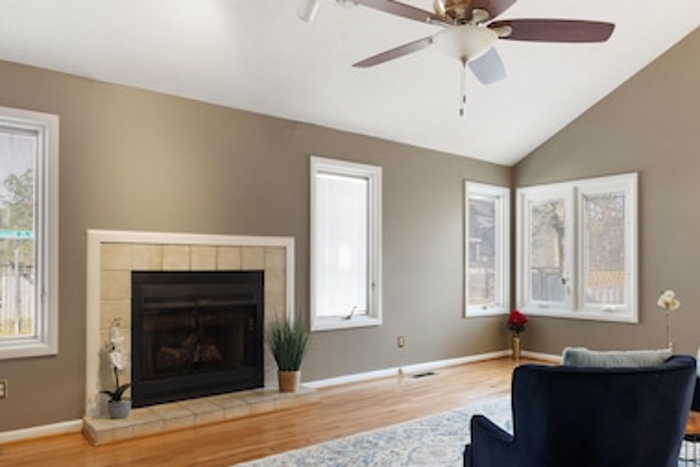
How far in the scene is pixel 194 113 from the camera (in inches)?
188

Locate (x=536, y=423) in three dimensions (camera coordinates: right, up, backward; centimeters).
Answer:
(63, -65, -172)

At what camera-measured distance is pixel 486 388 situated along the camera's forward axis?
16.8ft

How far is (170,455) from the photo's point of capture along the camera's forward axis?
3.56 m

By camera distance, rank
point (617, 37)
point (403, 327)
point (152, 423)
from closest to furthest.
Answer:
1. point (152, 423)
2. point (617, 37)
3. point (403, 327)

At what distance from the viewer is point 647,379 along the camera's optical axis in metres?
1.63

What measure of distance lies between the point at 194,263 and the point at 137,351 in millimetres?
827

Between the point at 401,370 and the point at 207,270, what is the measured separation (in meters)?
2.41

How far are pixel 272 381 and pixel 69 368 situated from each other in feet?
5.38

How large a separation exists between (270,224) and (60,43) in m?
2.07

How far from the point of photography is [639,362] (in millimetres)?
1939

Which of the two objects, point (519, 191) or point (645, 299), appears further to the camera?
point (519, 191)

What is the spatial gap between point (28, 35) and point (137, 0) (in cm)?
78

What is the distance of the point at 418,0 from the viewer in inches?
156

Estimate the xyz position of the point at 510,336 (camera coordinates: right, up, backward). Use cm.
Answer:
(214, -138, -684)

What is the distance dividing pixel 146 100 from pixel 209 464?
2844 mm

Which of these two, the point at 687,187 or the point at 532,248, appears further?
the point at 532,248

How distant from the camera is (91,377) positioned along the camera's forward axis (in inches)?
165

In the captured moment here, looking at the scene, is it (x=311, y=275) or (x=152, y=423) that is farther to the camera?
(x=311, y=275)

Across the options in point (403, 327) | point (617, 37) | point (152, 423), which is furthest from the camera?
point (403, 327)

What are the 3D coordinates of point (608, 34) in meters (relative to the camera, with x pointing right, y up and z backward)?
(1.18, 0.90, -2.38)

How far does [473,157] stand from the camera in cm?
661

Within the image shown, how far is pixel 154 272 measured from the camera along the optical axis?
449 centimetres
